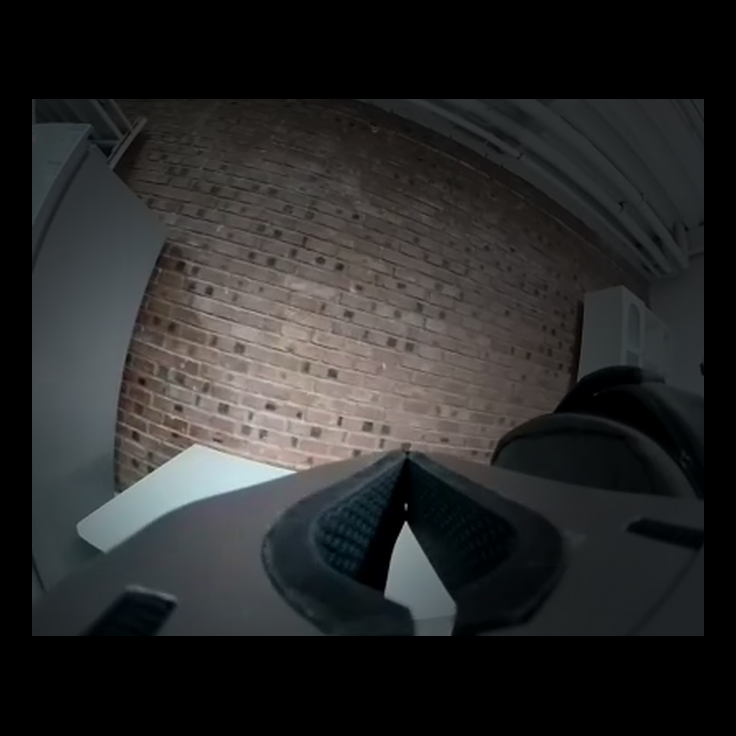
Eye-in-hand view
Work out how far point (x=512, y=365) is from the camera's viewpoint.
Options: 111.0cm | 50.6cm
111.0cm
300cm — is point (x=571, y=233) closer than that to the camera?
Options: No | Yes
Yes
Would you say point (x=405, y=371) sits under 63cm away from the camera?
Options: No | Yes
No
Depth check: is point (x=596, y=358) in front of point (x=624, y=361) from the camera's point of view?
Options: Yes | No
No
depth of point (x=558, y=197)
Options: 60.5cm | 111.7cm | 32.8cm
111.7cm
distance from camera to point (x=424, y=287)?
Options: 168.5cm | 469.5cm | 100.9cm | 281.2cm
100.9cm
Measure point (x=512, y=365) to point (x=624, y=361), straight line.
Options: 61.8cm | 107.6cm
61.8cm
